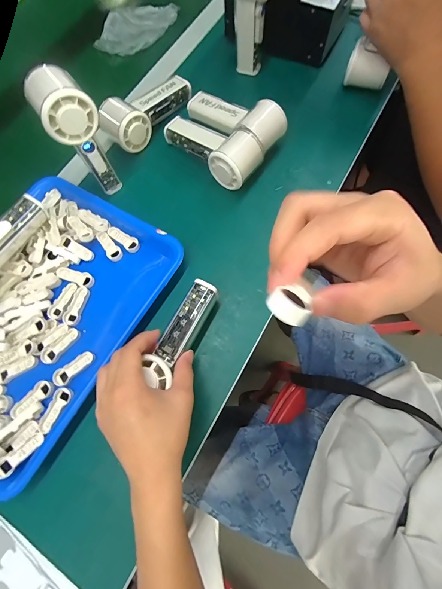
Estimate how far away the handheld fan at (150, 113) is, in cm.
44.3
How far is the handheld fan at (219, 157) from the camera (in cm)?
41.4
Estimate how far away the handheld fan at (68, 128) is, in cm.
36.0
